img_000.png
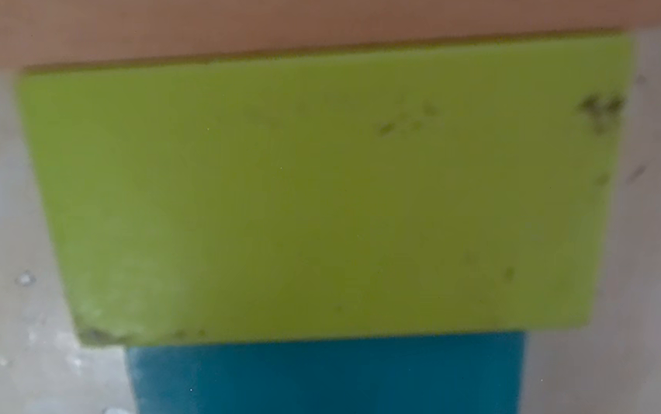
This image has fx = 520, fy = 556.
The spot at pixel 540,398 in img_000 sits 8.0 cm from the camera.
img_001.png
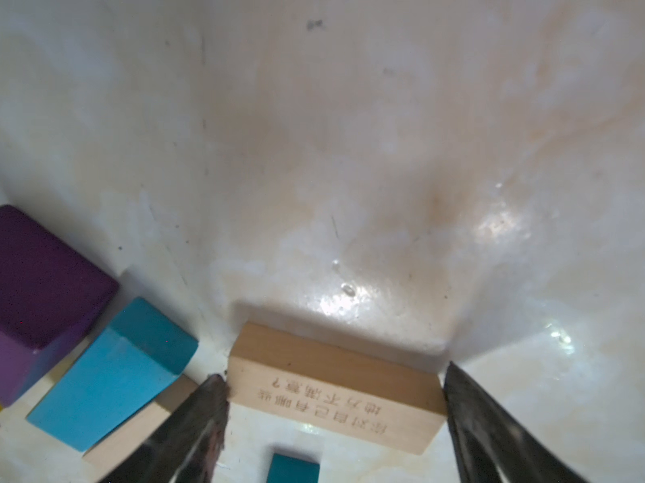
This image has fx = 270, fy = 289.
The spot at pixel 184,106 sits 7.4 cm from the camera.
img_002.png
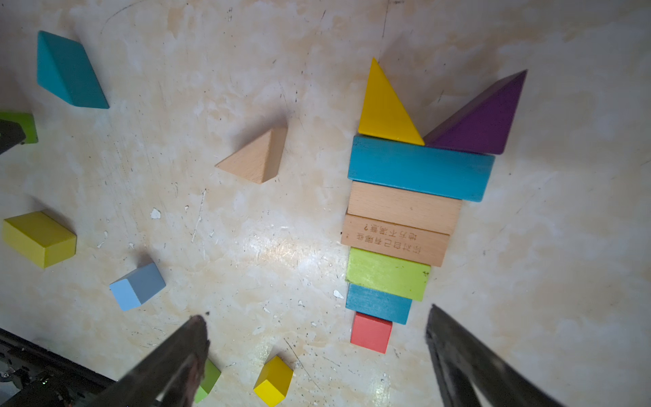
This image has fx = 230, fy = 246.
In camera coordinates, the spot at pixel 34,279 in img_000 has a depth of 7.6 cm.
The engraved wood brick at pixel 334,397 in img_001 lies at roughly 9.1 cm from the camera.
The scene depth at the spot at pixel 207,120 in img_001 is 7.5 cm.
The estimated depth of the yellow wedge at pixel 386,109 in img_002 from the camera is 13.9 cm.
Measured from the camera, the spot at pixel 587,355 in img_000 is 7.8 cm away.
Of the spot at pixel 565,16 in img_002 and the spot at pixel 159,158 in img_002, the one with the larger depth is the spot at pixel 159,158 in img_002.
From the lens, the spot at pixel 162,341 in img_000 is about 6.0 cm away.
